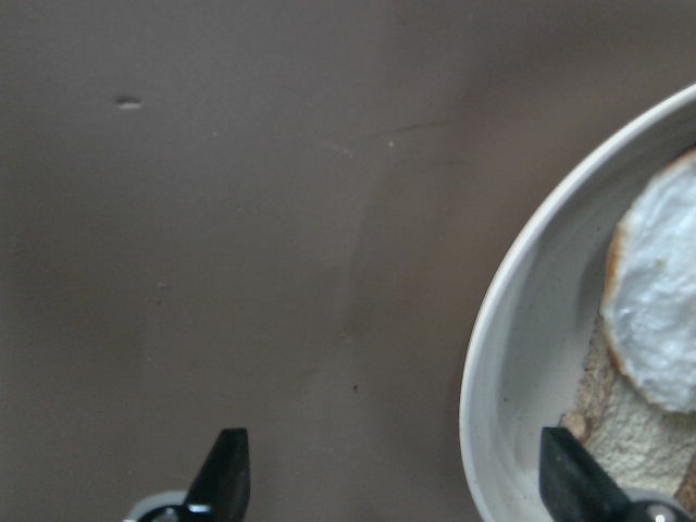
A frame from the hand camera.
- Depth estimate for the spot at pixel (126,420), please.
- 167 mm
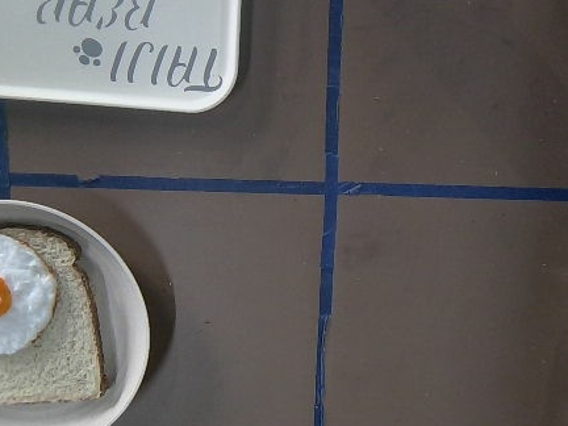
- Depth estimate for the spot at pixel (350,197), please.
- 467 mm
